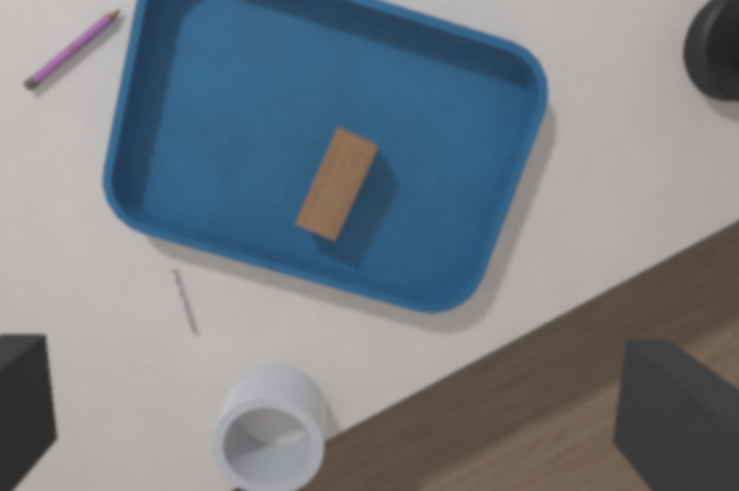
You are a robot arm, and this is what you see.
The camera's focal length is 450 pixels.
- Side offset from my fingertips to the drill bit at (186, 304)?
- Left: 5 in.
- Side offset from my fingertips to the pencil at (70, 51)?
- Left: 8 in.
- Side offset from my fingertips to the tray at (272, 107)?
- Left: 2 in.
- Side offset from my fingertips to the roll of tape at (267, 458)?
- Left: 3 in.
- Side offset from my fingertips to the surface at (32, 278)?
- Left: 11 in.
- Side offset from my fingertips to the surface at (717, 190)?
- Right: 13 in.
